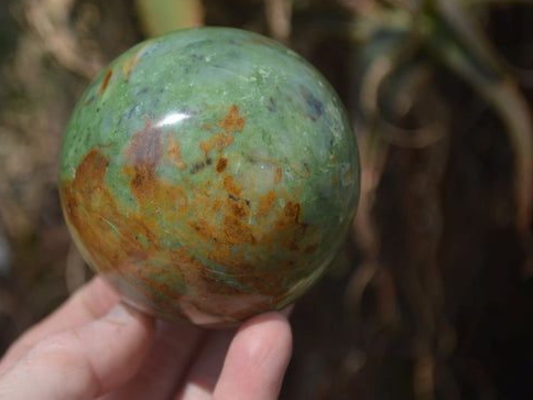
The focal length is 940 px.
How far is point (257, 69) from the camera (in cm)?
23.6
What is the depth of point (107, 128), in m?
0.236
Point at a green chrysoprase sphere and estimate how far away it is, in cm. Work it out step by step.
Position in the image: (209, 175)
Edge pixels: (62, 188), (357, 162)
Apparent size = sqrt((357 - 62)**2 + (188 - 162)**2) = 296 px
Real size ~ 7.4 cm
Distance = focal length * real size / apparent size = 940 * 7.4 / 296 = 23.5 cm
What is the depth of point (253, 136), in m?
0.227
